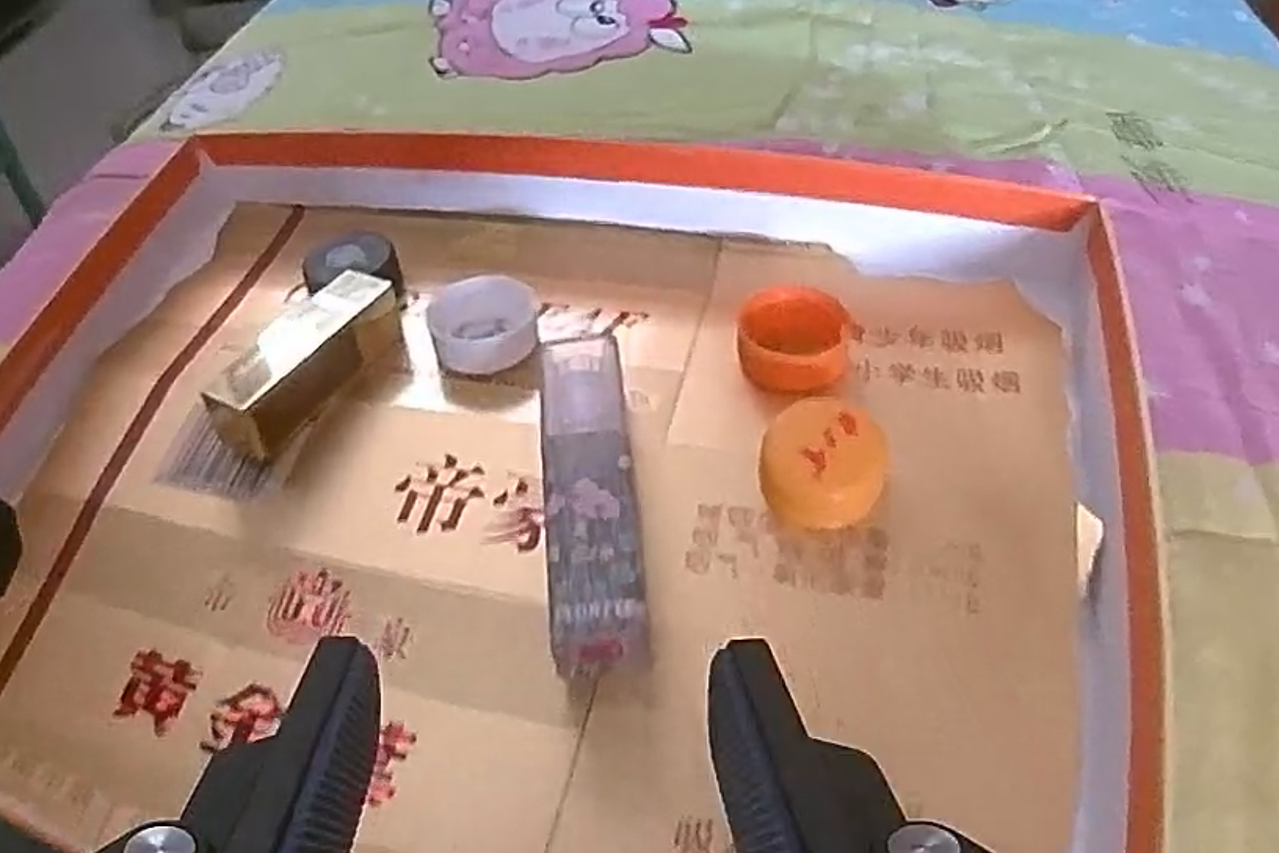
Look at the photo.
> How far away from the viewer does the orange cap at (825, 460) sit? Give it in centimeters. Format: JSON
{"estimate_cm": 21.0}
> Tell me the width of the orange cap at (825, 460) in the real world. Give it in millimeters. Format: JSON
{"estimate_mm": 29}
